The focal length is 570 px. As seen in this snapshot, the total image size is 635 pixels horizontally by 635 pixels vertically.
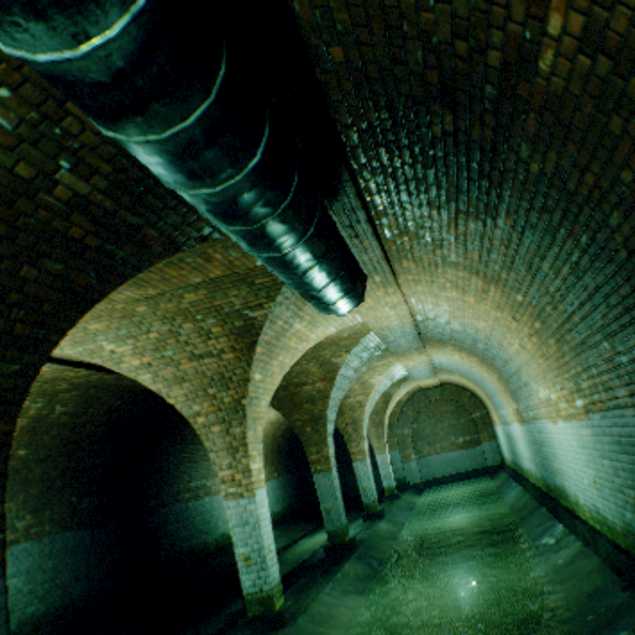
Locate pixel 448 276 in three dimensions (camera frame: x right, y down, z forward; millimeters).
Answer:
(1826, -548, 7805)

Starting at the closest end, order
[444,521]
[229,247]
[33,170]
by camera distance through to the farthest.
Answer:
[33,170] → [229,247] → [444,521]

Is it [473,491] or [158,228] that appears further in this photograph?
[473,491]

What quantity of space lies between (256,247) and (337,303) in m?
1.72

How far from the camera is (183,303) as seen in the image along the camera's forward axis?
722cm

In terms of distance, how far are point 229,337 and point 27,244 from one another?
158 inches

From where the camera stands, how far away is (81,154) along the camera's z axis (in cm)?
370

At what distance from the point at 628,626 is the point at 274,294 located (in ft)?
17.2

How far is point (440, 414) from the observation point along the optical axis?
2711 cm

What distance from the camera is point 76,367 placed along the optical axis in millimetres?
9043

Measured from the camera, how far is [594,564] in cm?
696

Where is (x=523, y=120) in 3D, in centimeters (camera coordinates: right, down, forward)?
(126, -119, 345)

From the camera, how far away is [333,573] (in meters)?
10.5

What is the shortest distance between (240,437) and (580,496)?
5.23 meters

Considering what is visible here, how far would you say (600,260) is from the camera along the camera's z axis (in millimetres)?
4121

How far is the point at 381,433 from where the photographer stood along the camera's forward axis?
73.7 feet

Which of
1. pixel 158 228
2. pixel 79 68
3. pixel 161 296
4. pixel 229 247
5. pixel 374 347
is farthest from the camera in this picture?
pixel 374 347

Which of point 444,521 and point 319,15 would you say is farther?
point 444,521

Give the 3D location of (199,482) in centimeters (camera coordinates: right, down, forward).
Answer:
(-350, 504, 1752)

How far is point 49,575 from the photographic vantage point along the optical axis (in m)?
11.0

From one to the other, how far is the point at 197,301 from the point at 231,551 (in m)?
13.2

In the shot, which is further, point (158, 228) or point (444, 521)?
point (444, 521)

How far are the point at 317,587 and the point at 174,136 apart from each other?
903cm
